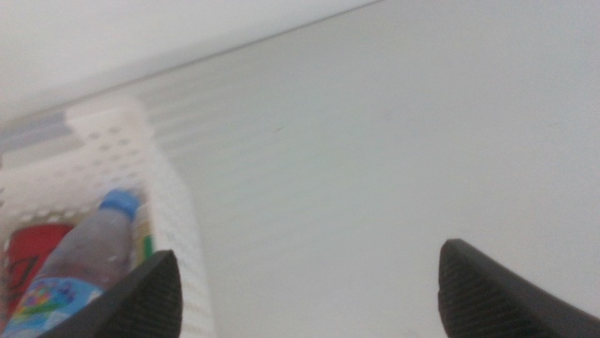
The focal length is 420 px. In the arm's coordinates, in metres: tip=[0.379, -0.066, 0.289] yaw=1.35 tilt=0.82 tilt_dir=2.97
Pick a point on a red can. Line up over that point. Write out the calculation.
Red can: at (34, 242)
Going straight down, the gripper lands: below the picture
Gap right in the picture ≈ -0.248 m
Gap up in the picture ≈ 0.086 m
Picture right, in the arm's axes = (cos(yaw), sin(yaw)) = (cos(1.35), sin(1.35)) = (0.219, 0.976)
Picture up, in the arm's axes = (-sin(yaw), cos(yaw)) = (-0.976, 0.219)
Move = gap right × picture right + gap up × picture up = -0.248 × (0.219, 0.976) + 0.086 × (-0.976, 0.219) = (-0.138, -0.223) m
New position = tip + move = (0.379, -0.066) + (-0.138, -0.223) = (0.241, -0.289) m
Distance to move = √((-0.138)² + (-0.223)²) = 0.262 m
Already lined up (within 0.02 m)? 0.262 ≥ 0.02, so no
